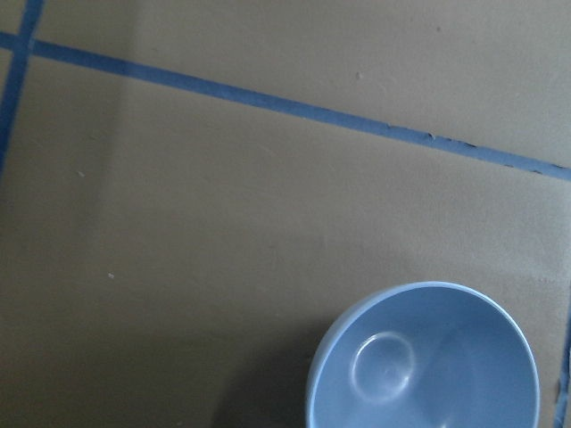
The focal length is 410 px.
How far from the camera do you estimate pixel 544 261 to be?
30.6 centimetres

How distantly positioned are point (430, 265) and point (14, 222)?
264 millimetres

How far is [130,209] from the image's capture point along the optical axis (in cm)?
25.3

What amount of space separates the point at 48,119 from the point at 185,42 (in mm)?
95

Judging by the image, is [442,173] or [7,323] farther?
[442,173]

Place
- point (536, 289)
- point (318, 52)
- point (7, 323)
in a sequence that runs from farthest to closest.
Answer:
point (536, 289) → point (318, 52) → point (7, 323)

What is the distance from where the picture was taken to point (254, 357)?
0.862 ft

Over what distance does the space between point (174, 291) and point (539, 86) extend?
30.3 centimetres

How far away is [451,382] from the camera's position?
0.267 m

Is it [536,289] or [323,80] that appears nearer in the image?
[323,80]

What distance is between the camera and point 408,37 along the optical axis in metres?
0.294

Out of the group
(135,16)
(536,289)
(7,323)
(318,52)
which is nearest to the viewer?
(7,323)

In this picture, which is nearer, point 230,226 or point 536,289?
point 230,226

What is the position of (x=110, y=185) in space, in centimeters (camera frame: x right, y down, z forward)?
(-10.6, -1.9, 25.1)

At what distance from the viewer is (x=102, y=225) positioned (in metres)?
0.249

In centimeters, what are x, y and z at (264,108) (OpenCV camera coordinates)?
(-1.4, -7.1, 27.1)

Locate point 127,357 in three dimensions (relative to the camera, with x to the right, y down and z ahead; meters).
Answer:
(-0.095, 0.084, 0.249)

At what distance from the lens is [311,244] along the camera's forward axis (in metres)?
0.273

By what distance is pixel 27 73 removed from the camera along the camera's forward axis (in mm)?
245

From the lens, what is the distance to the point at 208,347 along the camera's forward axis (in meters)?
0.258

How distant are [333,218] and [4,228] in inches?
7.79

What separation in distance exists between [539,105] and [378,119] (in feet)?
0.428

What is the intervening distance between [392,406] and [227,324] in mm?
118
